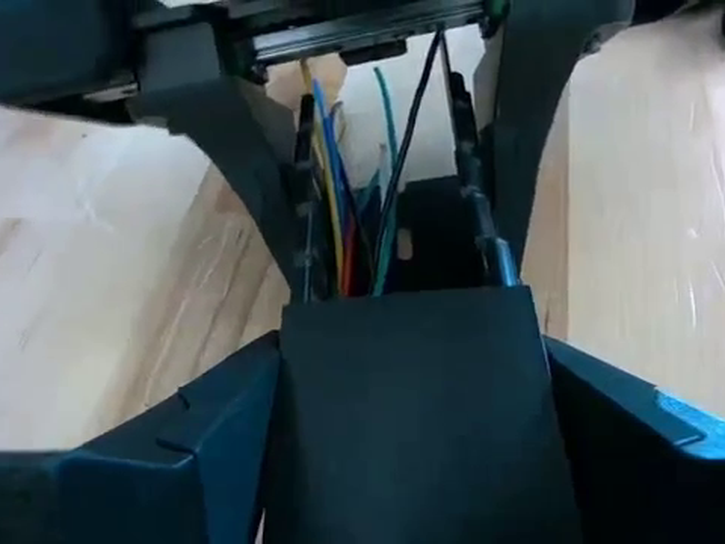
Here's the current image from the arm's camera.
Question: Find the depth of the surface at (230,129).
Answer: About 4.5in.

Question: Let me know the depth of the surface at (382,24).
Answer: About 4.8in.

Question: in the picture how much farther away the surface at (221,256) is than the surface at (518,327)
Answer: About 3.6in.

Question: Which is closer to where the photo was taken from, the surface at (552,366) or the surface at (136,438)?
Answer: The surface at (136,438).

